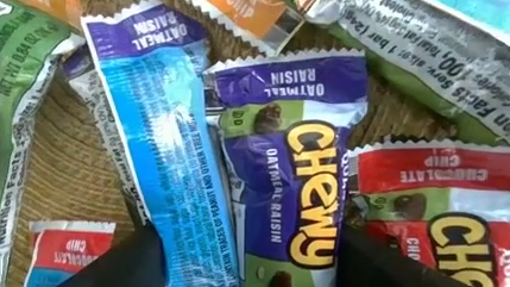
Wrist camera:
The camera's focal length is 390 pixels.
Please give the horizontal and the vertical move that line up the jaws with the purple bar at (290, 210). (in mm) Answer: right by 9 and up by 14
